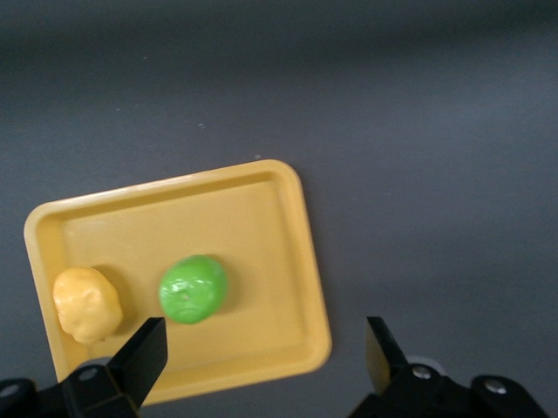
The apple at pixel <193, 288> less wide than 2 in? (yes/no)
No.
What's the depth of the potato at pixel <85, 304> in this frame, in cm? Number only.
37.7
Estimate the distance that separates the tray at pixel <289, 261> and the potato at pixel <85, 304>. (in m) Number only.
0.240
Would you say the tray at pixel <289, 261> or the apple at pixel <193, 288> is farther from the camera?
tray
